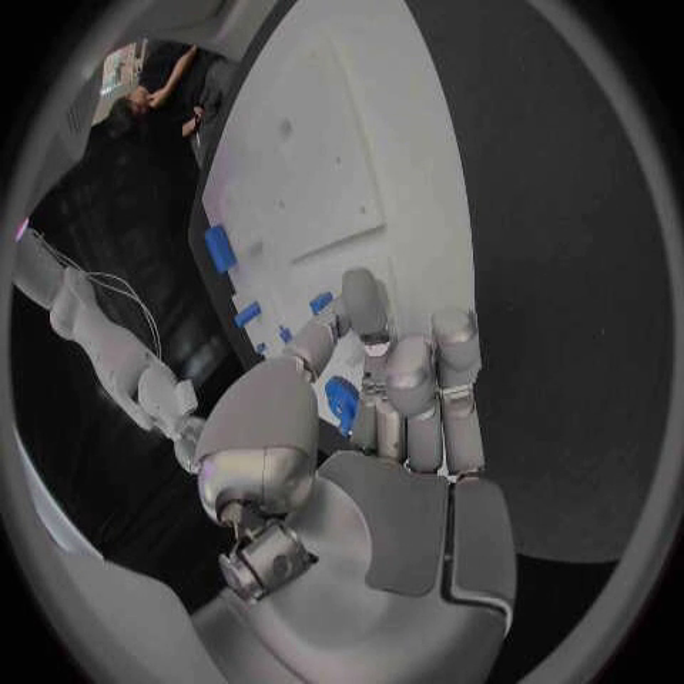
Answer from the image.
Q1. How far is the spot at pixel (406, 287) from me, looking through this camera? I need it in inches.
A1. 4.8

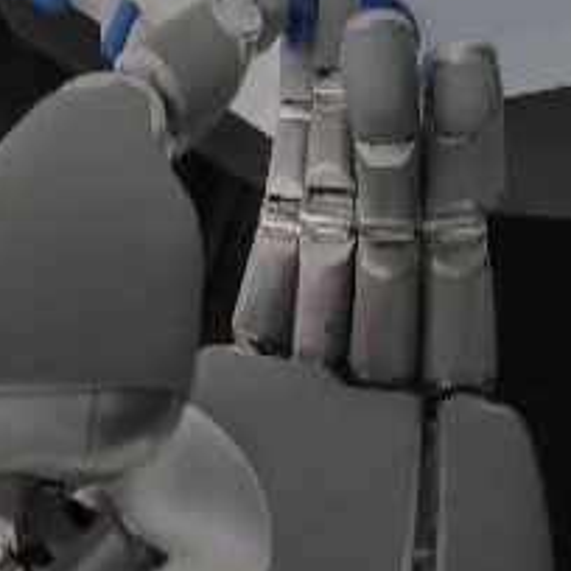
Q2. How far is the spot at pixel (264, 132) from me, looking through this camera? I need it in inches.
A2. 16.4

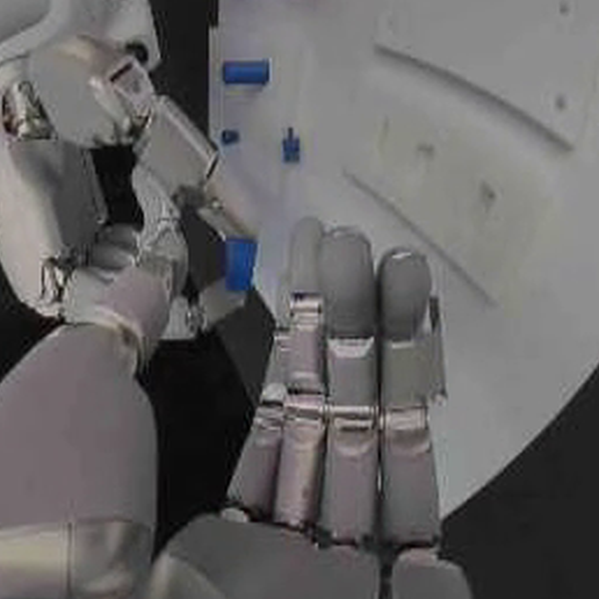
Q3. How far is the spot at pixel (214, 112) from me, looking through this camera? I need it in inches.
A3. 12.3

